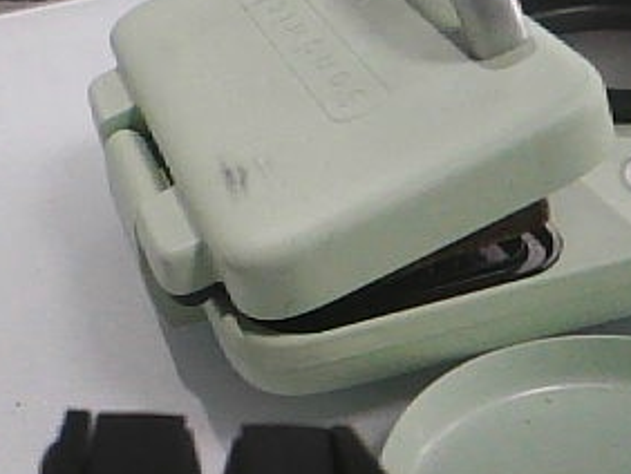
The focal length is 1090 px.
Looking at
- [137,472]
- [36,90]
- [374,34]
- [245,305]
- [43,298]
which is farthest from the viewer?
[36,90]

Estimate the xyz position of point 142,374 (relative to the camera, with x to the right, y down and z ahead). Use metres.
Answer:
(-0.080, 0.063, 0.500)

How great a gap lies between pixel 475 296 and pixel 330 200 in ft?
0.242

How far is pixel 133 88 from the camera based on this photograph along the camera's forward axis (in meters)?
0.539

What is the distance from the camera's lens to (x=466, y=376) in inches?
17.96

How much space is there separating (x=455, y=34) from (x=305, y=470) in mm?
382

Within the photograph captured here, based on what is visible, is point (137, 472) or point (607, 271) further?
point (607, 271)

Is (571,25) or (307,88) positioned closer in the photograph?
(307,88)

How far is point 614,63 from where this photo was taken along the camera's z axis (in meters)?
0.605

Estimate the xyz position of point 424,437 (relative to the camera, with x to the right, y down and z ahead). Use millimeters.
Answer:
(43, 80, 441)

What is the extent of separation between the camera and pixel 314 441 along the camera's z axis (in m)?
0.110

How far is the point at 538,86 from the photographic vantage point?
0.426 metres

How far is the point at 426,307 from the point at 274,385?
0.068 metres

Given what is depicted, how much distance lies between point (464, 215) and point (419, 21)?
0.108 m

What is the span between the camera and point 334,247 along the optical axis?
410 mm

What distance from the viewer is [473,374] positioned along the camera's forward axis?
1.502 ft

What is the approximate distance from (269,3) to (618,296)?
0.709ft

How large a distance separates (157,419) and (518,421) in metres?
0.362

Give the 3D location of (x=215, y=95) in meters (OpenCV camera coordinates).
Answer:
(-0.045, -0.064, 0.495)

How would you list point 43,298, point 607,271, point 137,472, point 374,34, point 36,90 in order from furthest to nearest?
point 36,90 > point 43,298 > point 374,34 > point 607,271 > point 137,472

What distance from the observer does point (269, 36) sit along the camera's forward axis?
51.8 centimetres

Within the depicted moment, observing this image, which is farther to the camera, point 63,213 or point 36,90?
point 36,90

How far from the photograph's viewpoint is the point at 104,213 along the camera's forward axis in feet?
2.029
